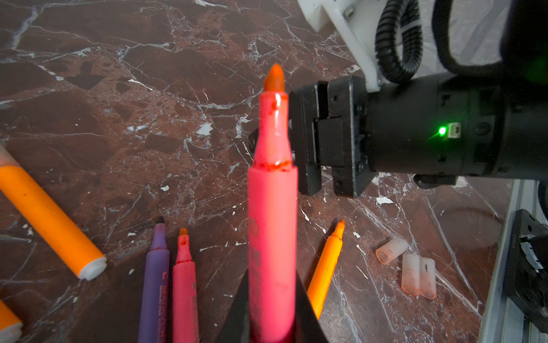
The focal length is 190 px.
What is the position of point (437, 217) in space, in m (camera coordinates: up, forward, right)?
(-0.062, 0.273, 0.233)

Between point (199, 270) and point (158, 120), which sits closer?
point (199, 270)

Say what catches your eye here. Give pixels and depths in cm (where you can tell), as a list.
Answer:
- pink pen (273,208)
- purple pen (155,282): 13.1 cm

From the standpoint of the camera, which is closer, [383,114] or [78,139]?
[383,114]

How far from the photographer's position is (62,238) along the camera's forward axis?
0.128 meters

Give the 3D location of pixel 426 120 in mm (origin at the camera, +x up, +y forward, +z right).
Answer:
(25, 103, 82)

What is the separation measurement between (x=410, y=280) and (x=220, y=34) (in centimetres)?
41.9

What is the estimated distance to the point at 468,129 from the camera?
9.3cm

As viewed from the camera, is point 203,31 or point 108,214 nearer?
point 108,214

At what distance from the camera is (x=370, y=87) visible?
0.118 m

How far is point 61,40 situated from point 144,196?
21.4 centimetres

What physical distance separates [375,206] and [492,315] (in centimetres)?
16.5

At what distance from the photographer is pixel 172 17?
310 mm

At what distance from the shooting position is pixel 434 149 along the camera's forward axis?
10.4 cm

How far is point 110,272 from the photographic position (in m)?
0.136

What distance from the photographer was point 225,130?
0.230m

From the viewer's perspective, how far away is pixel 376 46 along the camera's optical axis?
4.08 inches

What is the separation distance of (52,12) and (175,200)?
0.285 metres
